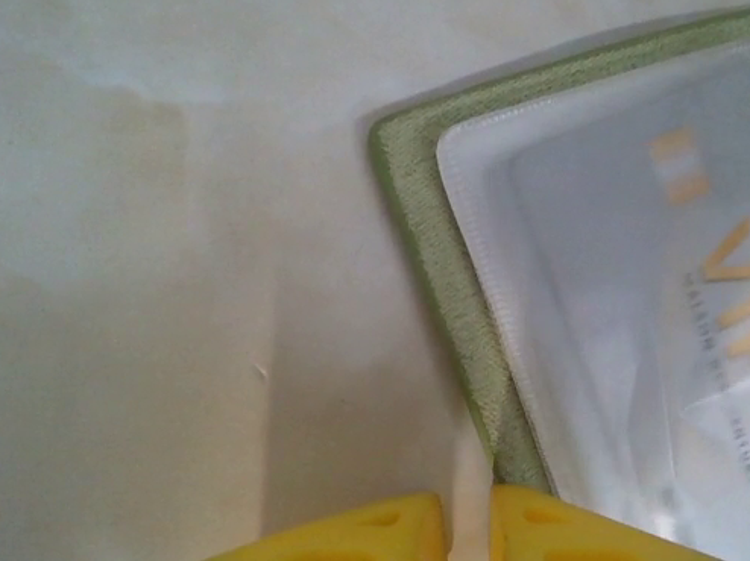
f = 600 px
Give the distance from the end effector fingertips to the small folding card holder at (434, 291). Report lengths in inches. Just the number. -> 1.4
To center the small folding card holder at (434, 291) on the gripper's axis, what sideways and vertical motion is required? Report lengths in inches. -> 0.2 left and 1.3 up
